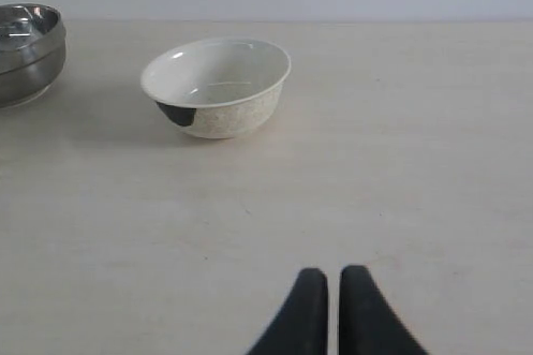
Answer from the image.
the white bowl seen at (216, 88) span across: 113 millimeters
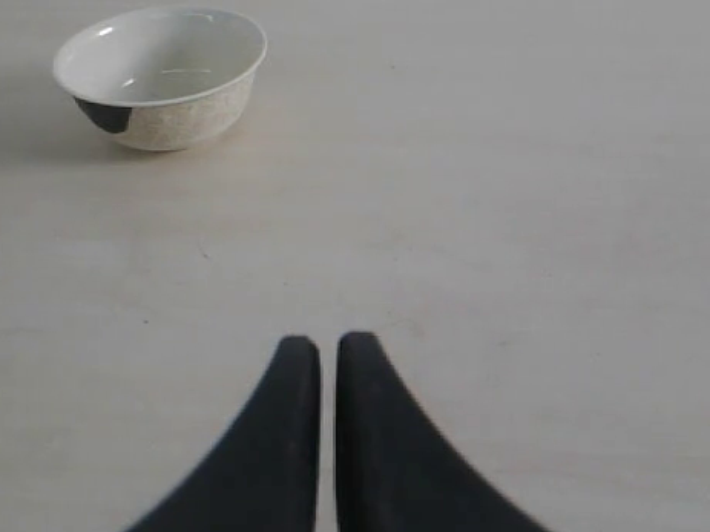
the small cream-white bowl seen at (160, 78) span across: 113 millimeters
